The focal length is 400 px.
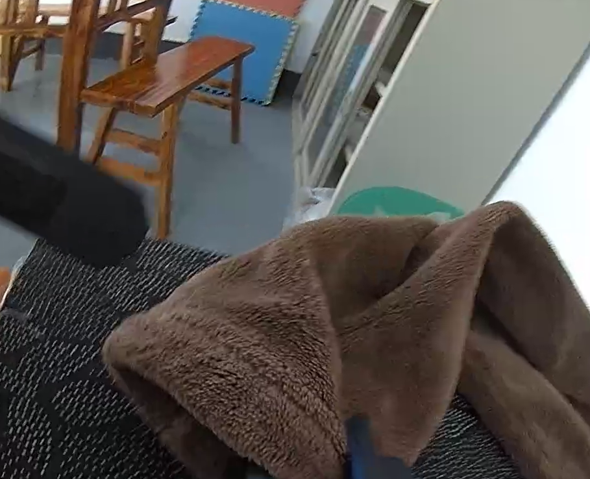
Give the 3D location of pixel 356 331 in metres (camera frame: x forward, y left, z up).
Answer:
(0.153, -0.024, -0.036)

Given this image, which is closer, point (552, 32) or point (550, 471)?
point (550, 471)

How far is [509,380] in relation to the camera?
157 mm

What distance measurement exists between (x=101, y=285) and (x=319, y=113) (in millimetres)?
1610

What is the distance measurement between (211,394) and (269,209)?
55.44 inches

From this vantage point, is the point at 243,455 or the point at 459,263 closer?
the point at 243,455

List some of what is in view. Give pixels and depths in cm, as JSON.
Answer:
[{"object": "sleeve cuff", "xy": [246, 384], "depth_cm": 9.3}]

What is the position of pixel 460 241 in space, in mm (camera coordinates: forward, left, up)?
(162, -70, 1)

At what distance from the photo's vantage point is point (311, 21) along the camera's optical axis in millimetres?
2168

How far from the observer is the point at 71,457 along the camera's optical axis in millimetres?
95

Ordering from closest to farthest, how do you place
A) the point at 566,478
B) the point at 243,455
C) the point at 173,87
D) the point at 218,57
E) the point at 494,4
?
the point at 243,455
the point at 566,478
the point at 494,4
the point at 173,87
the point at 218,57

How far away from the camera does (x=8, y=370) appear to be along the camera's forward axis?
0.11 m

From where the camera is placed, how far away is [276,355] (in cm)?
10.2

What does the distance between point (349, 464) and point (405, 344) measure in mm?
66

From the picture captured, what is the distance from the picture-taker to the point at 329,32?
1.93 m

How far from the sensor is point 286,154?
1888 millimetres

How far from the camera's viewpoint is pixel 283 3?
204.2 centimetres

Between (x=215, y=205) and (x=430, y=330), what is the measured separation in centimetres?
131.4
